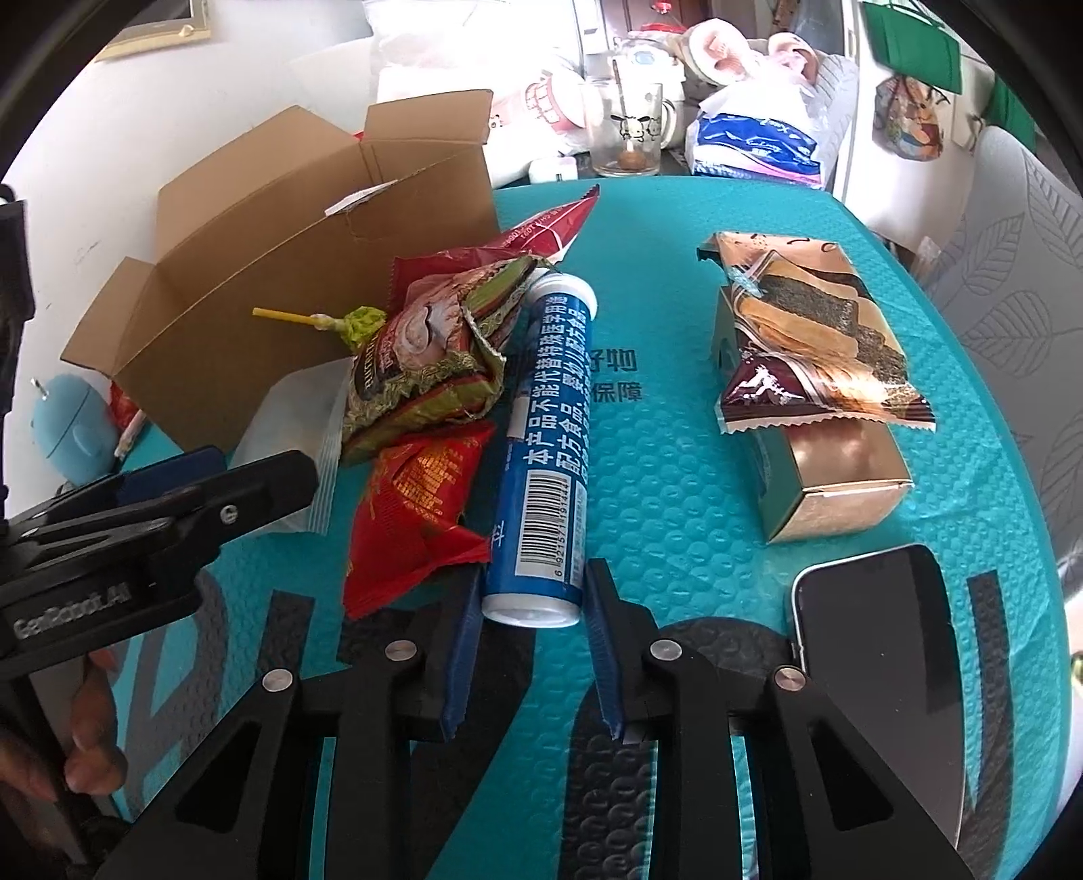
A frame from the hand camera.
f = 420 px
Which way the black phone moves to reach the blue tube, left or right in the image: left.
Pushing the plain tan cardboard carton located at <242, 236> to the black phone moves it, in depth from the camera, closer
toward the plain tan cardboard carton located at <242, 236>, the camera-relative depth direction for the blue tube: farther
